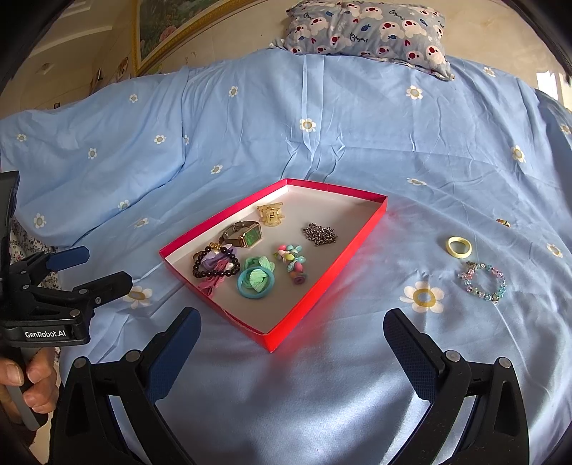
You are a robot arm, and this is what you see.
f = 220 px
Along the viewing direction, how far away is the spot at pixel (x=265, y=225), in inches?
roughly 13.3 inches
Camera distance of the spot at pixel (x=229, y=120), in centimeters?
roughly 65.0 centimeters
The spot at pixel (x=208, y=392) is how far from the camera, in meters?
roughly 0.127 meters
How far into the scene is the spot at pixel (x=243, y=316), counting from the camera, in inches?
roughly 7.8 inches
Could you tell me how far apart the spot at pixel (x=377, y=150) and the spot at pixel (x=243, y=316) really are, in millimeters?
roughly 492 millimeters
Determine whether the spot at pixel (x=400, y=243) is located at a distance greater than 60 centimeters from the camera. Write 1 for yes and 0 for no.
0
